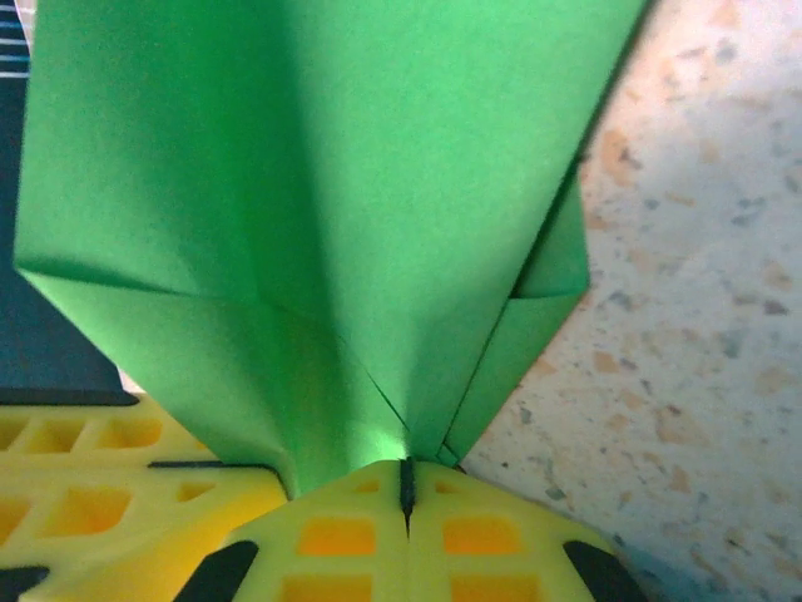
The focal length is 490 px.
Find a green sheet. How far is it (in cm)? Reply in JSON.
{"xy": [291, 210], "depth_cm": 7.2}
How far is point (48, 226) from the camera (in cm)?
6.0
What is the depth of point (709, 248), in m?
0.046
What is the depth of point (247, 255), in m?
0.073
